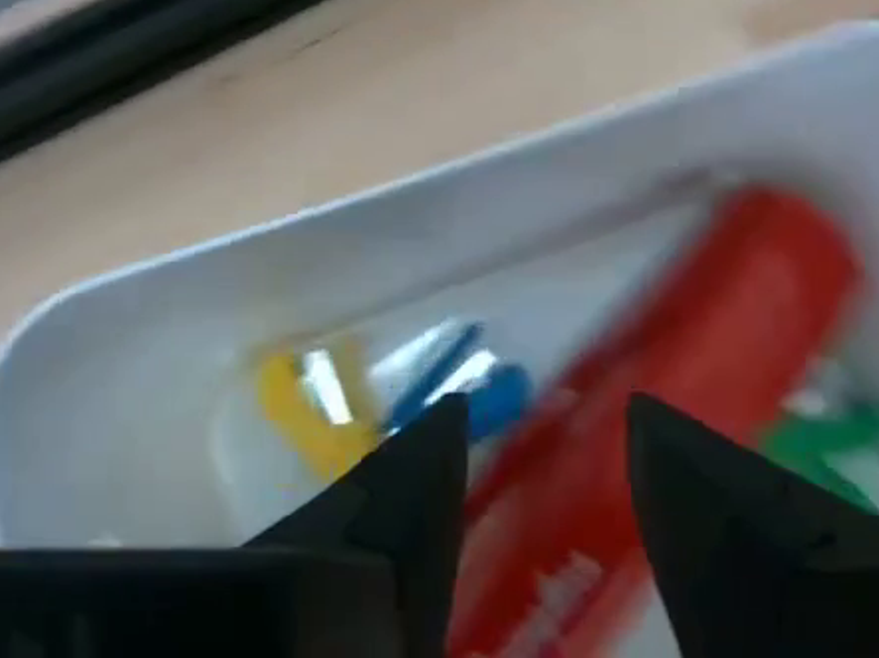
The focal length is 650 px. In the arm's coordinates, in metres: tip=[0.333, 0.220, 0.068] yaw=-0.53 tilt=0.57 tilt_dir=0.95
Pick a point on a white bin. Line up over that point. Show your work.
White bin: at (870, 115)
Spot straight below the gripper: (528, 428)
Gap right in the image ~ 0.070 m
Gap up in the image ~ 0.063 m
Image right, in the arm's axes = (cos(yaw), sin(yaw)) = (cos(-0.53), sin(-0.53)) = (0.863, -0.506)
Image up, in the arm's axes = (-sin(yaw), cos(yaw)) = (0.506, 0.863)
Move = gap right * image right + gap up * image up = 0.070 * (0.863, -0.506) + 0.063 * (0.506, 0.863) = (0.092, 0.019) m
Target = tip + move = (0.333, 0.220) + (0.092, 0.019) = (0.425, 0.239) m
Length of the move = sqrt(0.092**2 + 0.019**2) = 0.094 m
Lined up to begin with (within 0.02 m)? 0.094 >= 0.02, so no
